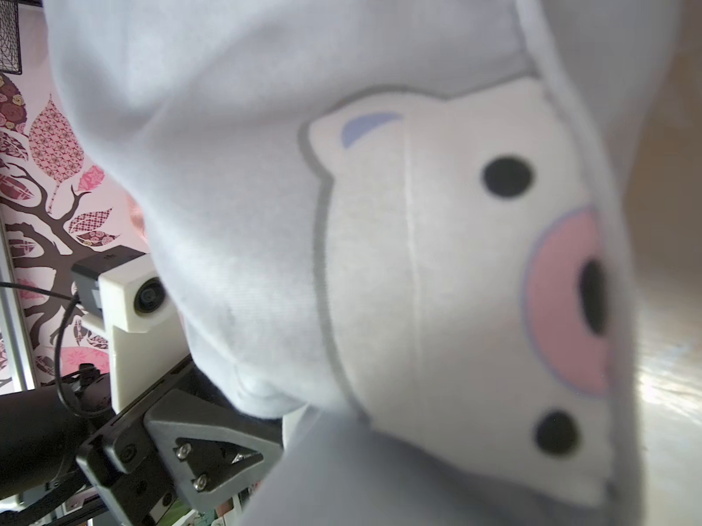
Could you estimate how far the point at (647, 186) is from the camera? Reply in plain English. The point at (647, 186) appears at a camera distance of 10.1 centimeters.
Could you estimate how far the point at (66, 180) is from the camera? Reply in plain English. The point at (66, 180) appears at a camera distance of 59.5 centimeters.
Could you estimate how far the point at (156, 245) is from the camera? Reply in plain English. The point at (156, 245) appears at a camera distance of 5.8 centimeters.
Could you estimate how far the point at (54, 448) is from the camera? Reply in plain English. The point at (54, 448) appears at a camera distance of 18.1 centimeters.
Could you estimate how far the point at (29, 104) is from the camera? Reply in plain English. The point at (29, 104) appears at a camera distance of 55.6 centimeters.
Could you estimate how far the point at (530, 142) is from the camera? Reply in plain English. The point at (530, 142) appears at a camera distance of 4.9 centimeters.
